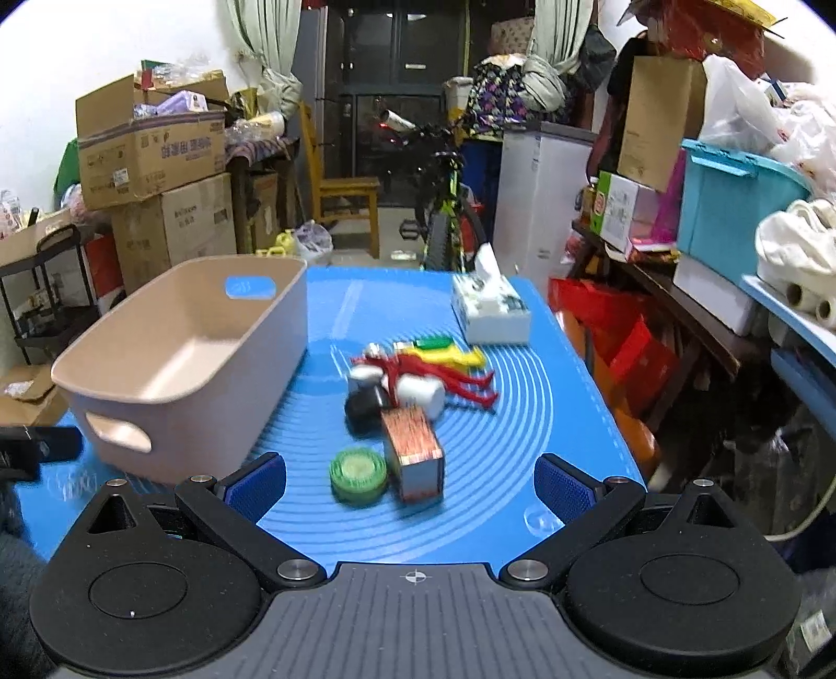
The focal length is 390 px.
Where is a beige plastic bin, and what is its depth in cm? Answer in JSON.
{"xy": [175, 383], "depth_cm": 43.0}
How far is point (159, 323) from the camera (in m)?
0.430
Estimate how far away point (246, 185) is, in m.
1.338
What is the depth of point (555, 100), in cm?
158.3
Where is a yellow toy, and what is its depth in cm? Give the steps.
Pixel: (451, 356)
Endpoints: (394, 348), (486, 363)
Size in the image = √((486 - 394)² + (363 - 348)²) = 93 px
Real size ≈ 11.5 cm
Distance = focal length · real size / size in the image = 390 · 11.5 / 93 = 48.2 cm
